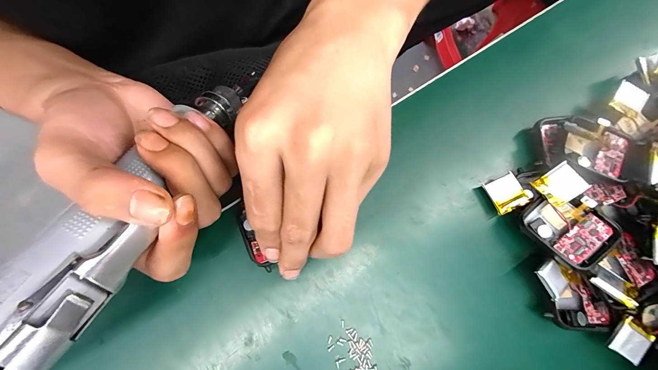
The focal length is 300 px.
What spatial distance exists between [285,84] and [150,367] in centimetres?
17.8

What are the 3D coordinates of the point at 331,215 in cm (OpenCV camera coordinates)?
(0.1, 1.3, 13.4)

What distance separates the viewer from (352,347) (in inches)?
6.96

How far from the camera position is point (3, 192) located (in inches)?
36.68

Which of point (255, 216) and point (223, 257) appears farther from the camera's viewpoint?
point (223, 257)

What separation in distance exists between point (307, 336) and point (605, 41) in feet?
0.99

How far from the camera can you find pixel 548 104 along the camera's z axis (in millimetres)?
210

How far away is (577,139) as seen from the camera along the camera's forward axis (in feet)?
0.63

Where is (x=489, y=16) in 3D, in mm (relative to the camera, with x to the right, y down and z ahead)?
(541, -568, 1003)

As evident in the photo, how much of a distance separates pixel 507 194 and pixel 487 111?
0.219 ft

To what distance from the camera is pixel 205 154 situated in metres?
0.15

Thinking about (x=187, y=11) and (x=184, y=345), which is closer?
(x=184, y=345)

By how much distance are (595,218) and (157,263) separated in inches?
9.22

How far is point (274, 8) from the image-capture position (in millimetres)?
319

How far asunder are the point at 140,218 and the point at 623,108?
0.28m

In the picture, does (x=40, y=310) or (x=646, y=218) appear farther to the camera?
(x=646, y=218)

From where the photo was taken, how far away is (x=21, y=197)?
0.95m

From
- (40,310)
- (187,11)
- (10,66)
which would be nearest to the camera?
(40,310)

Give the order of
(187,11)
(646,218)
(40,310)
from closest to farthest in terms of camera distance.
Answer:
(40,310) < (646,218) < (187,11)

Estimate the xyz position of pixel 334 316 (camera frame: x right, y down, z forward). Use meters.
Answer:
(0.003, 0.080, 0.181)

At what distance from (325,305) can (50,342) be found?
125 mm

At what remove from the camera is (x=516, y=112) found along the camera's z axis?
0.714 ft

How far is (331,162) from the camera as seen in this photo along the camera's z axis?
0.399 feet
